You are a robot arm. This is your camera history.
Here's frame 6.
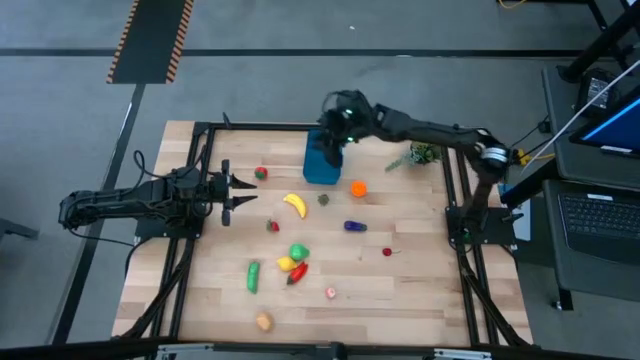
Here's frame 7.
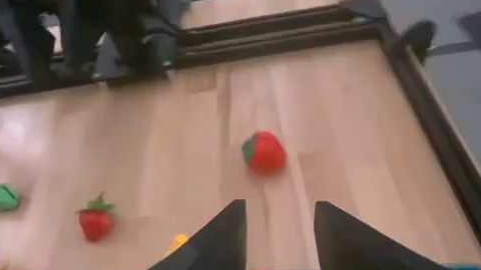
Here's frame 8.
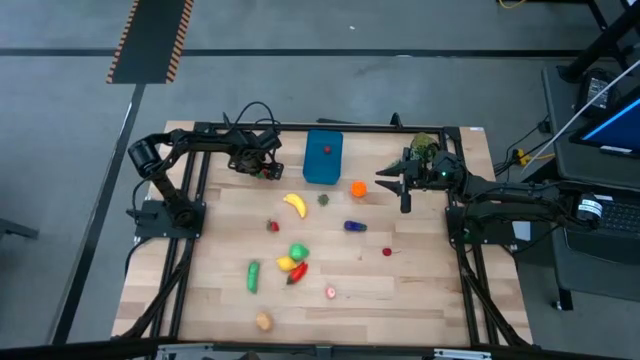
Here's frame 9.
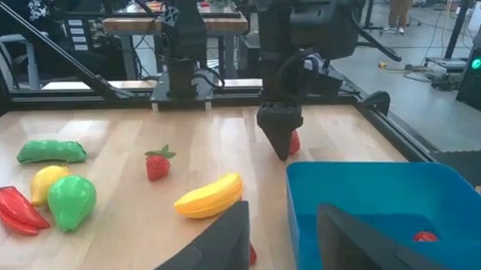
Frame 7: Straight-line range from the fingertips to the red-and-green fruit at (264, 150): 9.4 inches.
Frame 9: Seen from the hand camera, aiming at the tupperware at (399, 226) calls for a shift down.
